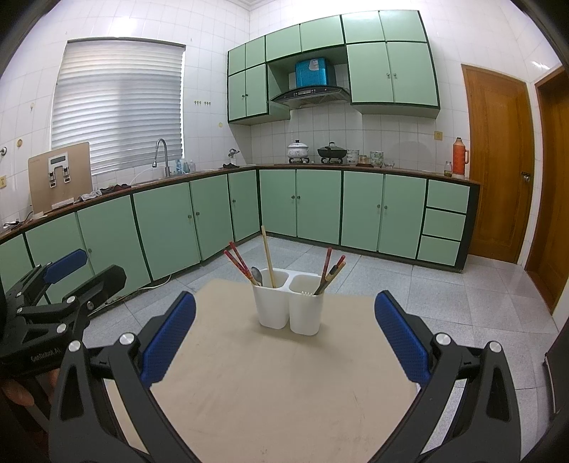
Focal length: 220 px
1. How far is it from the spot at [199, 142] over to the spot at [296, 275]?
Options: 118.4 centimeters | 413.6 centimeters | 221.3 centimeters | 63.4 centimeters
221.3 centimeters
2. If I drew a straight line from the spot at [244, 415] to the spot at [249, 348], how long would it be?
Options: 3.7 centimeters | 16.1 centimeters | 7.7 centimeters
16.1 centimeters
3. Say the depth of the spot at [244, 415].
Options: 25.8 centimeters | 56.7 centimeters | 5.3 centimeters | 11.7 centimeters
25.8 centimeters
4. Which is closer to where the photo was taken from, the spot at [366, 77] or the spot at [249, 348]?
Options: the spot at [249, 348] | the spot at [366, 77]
the spot at [249, 348]
